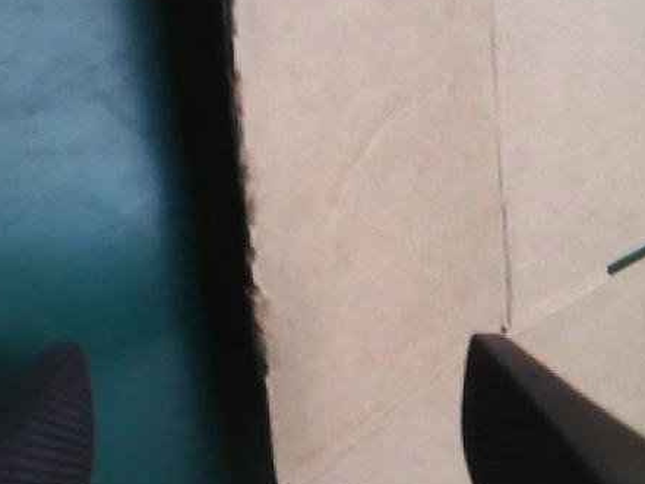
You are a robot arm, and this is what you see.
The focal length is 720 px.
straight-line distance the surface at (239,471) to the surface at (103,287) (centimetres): 5.8
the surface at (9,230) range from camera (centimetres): 12.8
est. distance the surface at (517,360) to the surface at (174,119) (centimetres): 8.3
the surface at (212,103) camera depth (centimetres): 15.4
